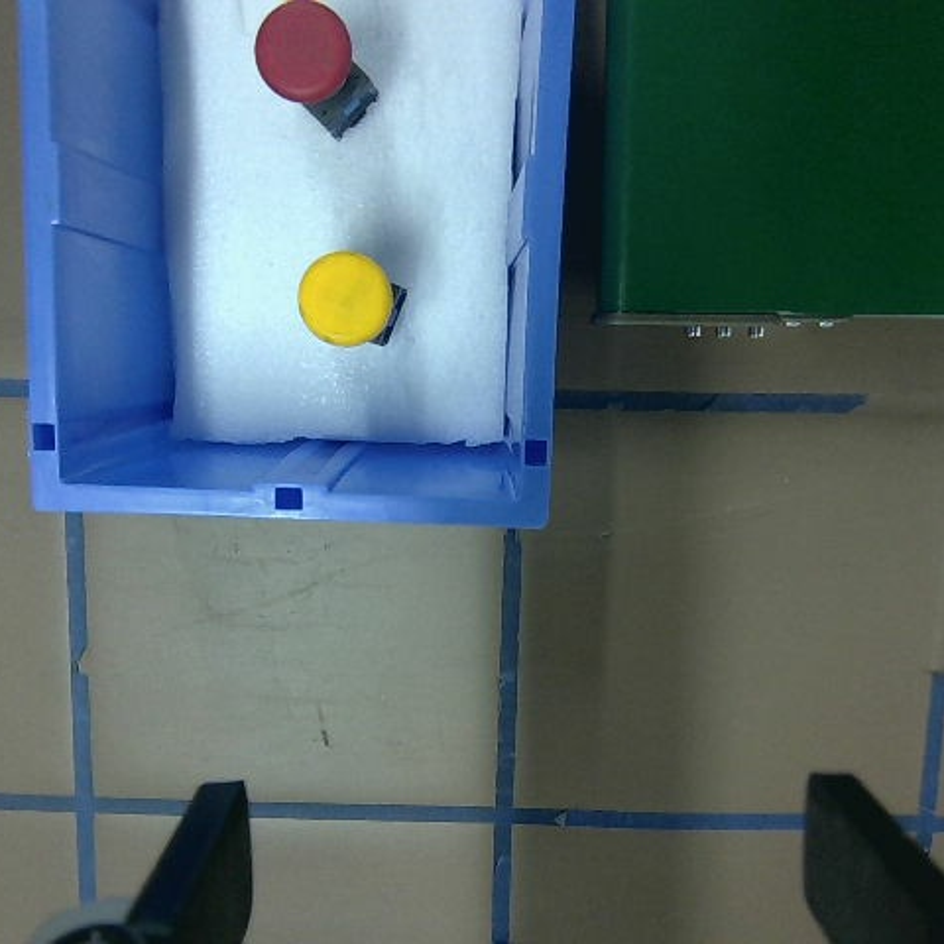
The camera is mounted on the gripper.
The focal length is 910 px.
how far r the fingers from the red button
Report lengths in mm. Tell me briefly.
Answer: Approximately 310 mm.
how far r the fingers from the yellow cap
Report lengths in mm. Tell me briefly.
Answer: Approximately 254 mm.
